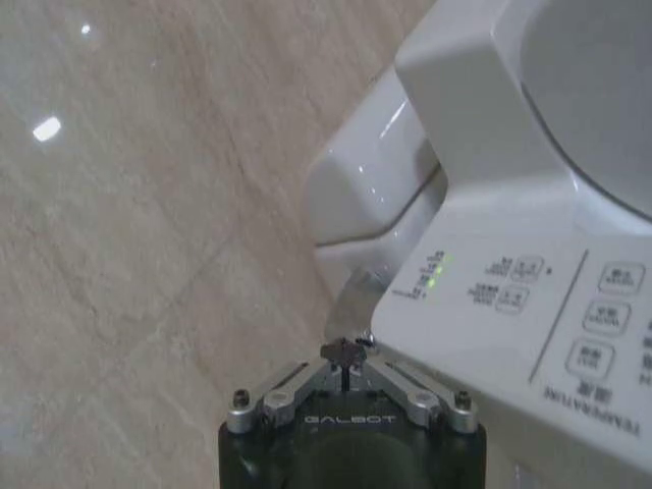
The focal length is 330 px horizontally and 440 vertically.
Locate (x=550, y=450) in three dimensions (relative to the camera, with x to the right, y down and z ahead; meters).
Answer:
(0.077, 0.053, 0.112)

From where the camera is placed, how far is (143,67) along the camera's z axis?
33.7cm

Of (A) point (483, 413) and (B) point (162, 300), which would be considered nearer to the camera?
(A) point (483, 413)

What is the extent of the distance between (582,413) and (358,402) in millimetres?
75

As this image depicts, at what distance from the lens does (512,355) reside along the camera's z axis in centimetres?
12.6

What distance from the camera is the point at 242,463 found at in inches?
4.04

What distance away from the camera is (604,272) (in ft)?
0.398

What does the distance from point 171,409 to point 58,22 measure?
0.304 meters

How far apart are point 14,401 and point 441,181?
392 mm

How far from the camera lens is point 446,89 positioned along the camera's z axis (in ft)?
0.586

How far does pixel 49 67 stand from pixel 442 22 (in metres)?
0.356

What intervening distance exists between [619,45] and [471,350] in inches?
4.08

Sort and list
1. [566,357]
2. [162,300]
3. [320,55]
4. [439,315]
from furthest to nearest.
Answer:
[320,55], [162,300], [439,315], [566,357]

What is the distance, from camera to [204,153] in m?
0.359

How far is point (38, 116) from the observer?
30.5 centimetres

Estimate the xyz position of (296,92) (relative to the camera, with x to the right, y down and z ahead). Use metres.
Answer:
(-0.039, -0.144, 0.400)

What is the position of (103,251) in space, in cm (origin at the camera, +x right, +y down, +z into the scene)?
(-22.2, 0.2, 31.9)

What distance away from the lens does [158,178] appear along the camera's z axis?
341mm

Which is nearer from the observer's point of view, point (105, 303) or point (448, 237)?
point (448, 237)

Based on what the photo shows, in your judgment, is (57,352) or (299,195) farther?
(299,195)

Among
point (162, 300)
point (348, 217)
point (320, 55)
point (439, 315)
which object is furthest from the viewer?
point (320, 55)

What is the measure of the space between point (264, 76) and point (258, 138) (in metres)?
0.055

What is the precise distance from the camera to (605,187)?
0.147m
